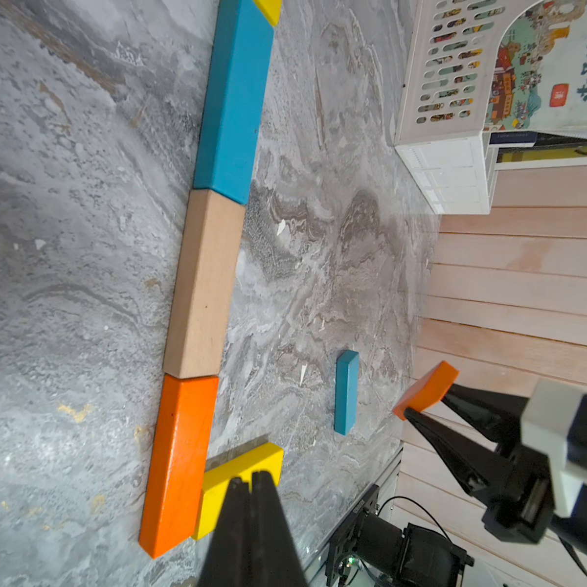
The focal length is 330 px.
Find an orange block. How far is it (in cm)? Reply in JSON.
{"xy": [188, 396], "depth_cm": 17.2}
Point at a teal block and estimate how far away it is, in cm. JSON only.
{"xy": [244, 37], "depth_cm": 16.3}
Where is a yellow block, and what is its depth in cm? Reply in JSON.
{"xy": [263, 459], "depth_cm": 24.0}
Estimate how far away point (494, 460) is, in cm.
24.2
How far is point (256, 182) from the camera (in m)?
0.209
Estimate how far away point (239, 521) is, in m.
0.073
